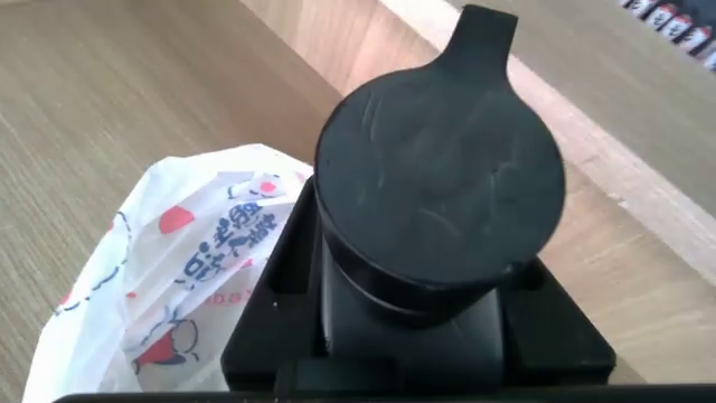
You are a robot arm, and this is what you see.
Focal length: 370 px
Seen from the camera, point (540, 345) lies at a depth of 0.07 m.
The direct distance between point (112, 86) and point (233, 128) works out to 0.14 m.
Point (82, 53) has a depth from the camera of 0.41 m.
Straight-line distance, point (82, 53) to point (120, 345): 0.36 m.
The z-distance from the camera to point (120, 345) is 0.22 m.
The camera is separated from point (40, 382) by 0.19 m.
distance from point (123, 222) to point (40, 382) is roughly 0.10 m
